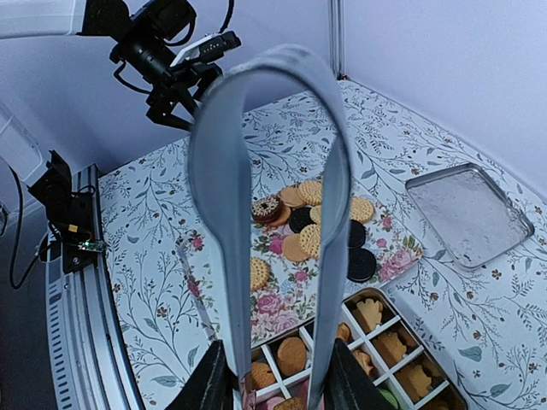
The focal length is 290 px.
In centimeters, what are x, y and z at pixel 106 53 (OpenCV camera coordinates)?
(-35.7, -31.8, 49.1)

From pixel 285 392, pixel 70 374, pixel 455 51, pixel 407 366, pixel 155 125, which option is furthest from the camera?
pixel 155 125

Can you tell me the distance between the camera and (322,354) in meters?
0.073

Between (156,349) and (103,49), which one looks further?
(103,49)

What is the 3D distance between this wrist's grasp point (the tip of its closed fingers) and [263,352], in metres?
0.186

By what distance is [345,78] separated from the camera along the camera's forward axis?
31.30 inches

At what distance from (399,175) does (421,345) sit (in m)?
0.310

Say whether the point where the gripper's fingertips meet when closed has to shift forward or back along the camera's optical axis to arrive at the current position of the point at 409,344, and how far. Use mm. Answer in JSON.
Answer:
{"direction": "forward", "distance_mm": 158}

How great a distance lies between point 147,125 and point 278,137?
0.325m

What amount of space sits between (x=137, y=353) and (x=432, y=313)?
1.214 ft

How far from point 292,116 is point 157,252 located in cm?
41.5

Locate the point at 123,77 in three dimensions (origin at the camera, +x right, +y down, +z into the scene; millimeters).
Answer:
(-333, -278, 543)

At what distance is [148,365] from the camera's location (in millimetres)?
296

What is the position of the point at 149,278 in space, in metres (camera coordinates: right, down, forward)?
(-0.182, 0.108, 0.387)

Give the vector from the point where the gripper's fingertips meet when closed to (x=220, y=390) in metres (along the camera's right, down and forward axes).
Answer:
(-0.015, -0.005, -0.031)

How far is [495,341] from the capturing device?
0.257 meters

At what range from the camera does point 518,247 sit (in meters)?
0.336

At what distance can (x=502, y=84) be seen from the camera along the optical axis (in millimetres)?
401

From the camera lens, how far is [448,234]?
37.4 centimetres

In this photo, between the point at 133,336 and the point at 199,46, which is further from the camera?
the point at 199,46

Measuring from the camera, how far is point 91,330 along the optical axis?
32.8 cm

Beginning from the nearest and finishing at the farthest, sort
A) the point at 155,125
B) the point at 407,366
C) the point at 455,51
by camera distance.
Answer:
1. the point at 407,366
2. the point at 455,51
3. the point at 155,125

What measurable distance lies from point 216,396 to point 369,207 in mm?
385

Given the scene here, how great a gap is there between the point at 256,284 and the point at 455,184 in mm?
370

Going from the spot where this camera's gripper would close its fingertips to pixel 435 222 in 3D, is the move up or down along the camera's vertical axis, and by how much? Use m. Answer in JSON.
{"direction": "up", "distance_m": 0.023}

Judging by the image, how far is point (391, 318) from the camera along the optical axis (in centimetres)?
27.5

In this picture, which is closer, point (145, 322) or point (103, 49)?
point (145, 322)
